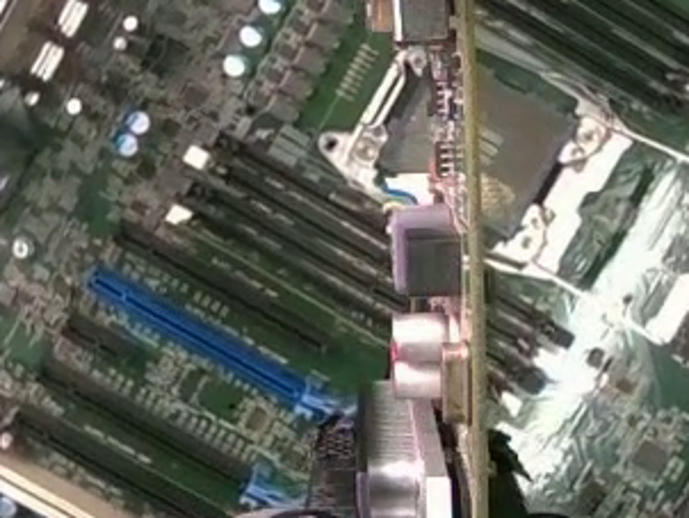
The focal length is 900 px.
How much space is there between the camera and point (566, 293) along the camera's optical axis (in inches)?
13.36

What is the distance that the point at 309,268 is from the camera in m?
0.34

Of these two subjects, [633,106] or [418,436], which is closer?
[418,436]

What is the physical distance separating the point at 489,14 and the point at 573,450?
0.556 feet

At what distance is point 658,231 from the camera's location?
336mm

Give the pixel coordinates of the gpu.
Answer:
[434, 201]

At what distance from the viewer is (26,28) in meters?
0.32

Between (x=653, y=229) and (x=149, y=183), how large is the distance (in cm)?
19.1

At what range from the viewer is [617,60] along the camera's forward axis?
0.33 meters

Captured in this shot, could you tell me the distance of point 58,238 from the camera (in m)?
0.34

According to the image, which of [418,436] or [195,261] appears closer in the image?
[418,436]

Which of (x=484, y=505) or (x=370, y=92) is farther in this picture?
(x=370, y=92)

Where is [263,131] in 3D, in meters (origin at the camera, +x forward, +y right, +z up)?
(0.337, -0.030, 0.048)

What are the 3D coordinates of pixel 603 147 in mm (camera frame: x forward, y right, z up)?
(327, 96, 41)

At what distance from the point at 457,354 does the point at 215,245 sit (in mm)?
217

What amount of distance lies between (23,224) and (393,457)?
25.9 centimetres

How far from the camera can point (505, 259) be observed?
0.34 metres

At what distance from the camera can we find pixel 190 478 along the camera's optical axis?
355mm
